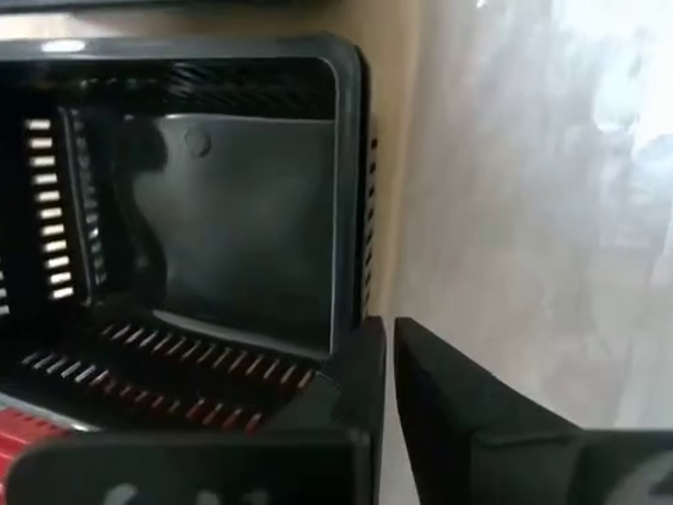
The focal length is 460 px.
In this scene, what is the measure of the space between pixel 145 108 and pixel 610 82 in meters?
0.197

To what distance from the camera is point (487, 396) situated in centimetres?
6.6

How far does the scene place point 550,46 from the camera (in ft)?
0.531

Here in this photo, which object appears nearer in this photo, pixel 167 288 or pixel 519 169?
pixel 519 169

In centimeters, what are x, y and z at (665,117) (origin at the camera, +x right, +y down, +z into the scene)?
(11.4, -4.7, 15.4)

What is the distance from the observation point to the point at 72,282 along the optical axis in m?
0.246

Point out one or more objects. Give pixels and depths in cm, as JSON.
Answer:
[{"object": "black basket", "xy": [163, 211], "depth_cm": 23.2}]

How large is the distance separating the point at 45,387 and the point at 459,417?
0.617 feet

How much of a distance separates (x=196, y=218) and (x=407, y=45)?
12.5 centimetres

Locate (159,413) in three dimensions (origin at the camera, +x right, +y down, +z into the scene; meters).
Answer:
(-0.068, 0.062, 0.175)

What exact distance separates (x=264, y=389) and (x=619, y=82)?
0.585ft

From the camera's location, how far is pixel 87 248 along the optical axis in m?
0.249

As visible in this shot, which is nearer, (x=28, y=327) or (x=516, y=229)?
(x=516, y=229)

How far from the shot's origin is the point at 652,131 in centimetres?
15.6

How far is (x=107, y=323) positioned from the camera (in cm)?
23.3

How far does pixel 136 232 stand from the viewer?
24.1cm

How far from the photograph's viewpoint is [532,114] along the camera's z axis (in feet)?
0.556
